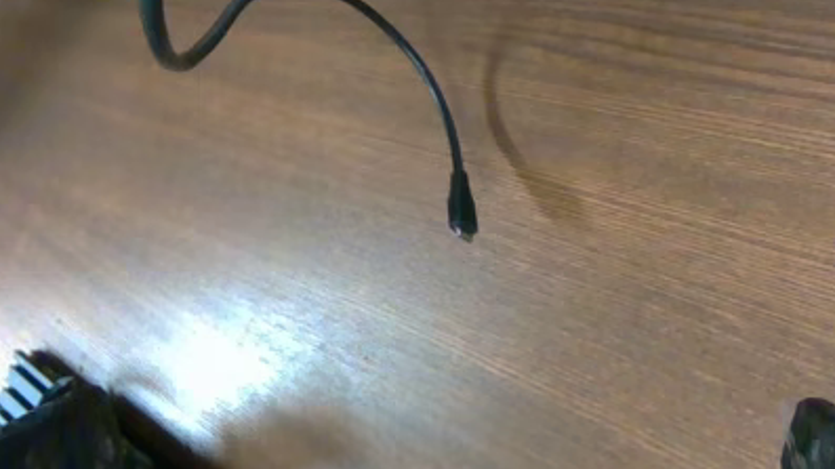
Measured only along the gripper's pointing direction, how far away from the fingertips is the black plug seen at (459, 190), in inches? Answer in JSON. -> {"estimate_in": 11.1}
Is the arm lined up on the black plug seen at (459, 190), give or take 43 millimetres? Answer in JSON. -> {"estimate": false}
